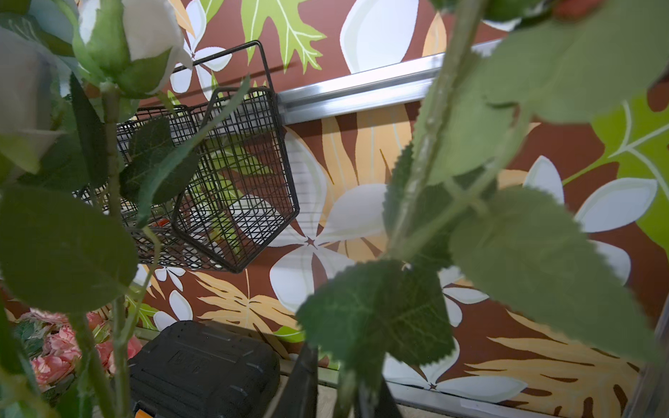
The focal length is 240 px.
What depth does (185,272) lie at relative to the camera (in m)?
0.465

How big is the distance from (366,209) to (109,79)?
23.9 cm

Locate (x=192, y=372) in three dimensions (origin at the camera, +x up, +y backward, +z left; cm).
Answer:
(-22.6, -35.5, 21.1)

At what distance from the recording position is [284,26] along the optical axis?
0.809 feet

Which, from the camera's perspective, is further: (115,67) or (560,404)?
(560,404)

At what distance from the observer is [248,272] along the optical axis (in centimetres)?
40.5

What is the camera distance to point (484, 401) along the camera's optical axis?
341mm

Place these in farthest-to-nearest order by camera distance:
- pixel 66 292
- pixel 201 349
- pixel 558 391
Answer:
pixel 201 349, pixel 558 391, pixel 66 292

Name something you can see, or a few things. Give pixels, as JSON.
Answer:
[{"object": "pink rose", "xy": [437, 108]}]

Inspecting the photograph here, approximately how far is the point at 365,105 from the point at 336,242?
16.9 centimetres

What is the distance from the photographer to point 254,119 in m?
0.266

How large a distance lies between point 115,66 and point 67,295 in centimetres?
10.3

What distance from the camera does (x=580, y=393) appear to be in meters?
0.290

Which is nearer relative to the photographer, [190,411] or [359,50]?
[359,50]

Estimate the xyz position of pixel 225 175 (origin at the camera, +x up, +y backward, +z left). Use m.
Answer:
(0.042, -0.329, 0.150)

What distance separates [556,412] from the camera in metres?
0.309

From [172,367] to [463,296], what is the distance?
0.433 m

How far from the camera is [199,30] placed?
276 mm
